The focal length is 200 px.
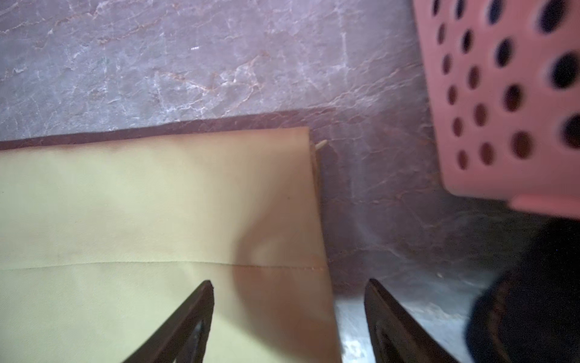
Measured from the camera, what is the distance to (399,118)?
0.123 m

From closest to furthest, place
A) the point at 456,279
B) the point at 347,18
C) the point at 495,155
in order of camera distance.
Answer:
the point at 495,155 < the point at 456,279 < the point at 347,18

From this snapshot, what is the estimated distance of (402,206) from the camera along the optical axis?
4.67 inches

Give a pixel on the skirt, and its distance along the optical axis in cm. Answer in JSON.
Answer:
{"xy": [141, 204], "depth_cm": 13.1}

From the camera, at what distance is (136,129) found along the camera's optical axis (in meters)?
0.154

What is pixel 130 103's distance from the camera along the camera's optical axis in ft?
0.515

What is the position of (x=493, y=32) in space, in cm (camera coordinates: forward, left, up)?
(7.3, -7.4, 4.8)

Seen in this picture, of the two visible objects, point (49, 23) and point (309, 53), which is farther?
point (49, 23)

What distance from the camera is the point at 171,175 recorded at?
5.04 inches

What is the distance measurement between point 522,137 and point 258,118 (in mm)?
123

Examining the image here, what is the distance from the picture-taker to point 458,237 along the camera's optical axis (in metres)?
0.112

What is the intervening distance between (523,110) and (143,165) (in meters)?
0.181

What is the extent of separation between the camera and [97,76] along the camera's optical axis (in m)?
0.165

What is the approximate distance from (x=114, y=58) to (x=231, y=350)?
0.217 metres

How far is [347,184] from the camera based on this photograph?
0.125 metres

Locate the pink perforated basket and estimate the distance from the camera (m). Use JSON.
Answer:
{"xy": [502, 94], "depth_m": 0.072}

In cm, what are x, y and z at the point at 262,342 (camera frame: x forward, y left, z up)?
(12.0, 1.4, -9.2)

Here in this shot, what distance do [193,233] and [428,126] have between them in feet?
0.504

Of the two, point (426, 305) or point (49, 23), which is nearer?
point (426, 305)
